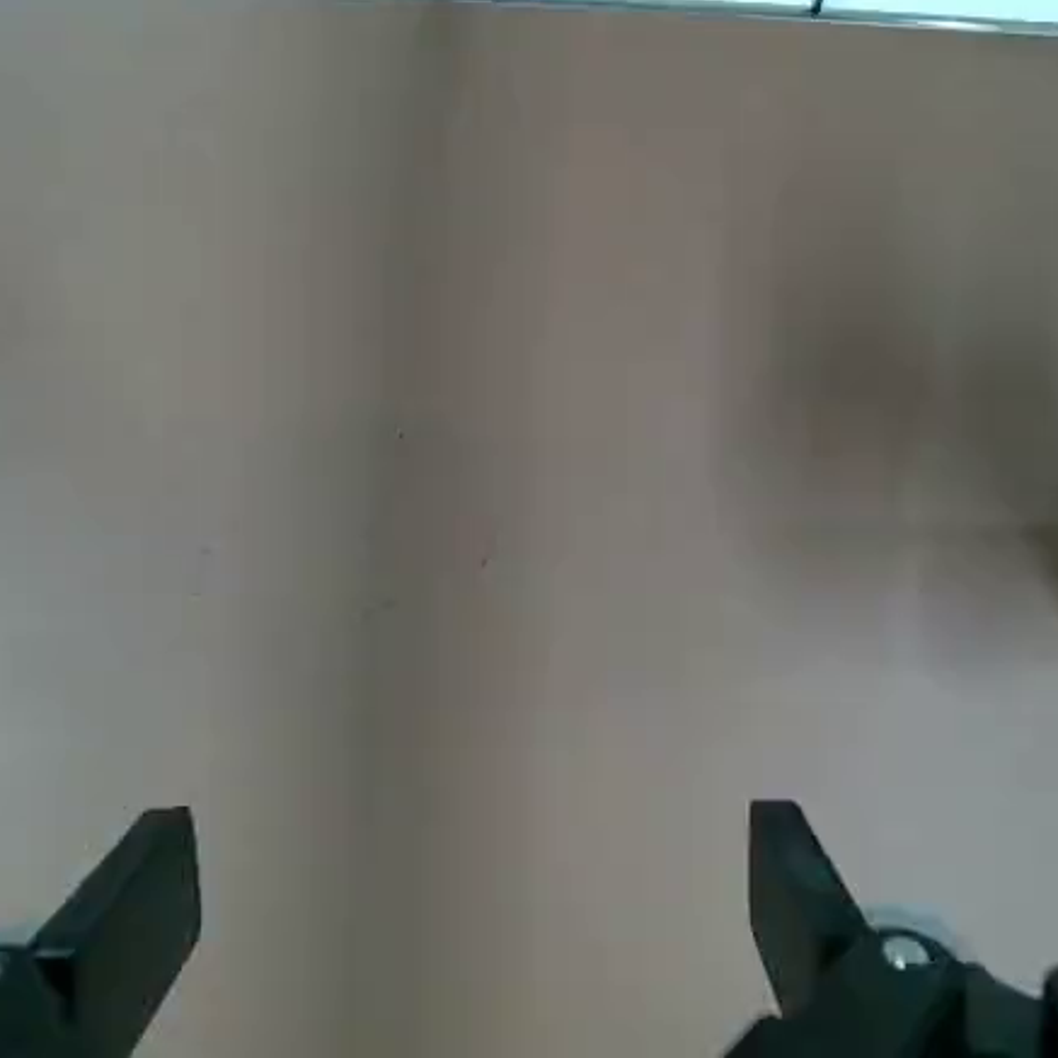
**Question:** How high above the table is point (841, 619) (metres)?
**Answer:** About 0.000m

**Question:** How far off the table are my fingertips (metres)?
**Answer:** About 0.482m

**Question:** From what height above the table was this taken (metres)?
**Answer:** About 0.638m

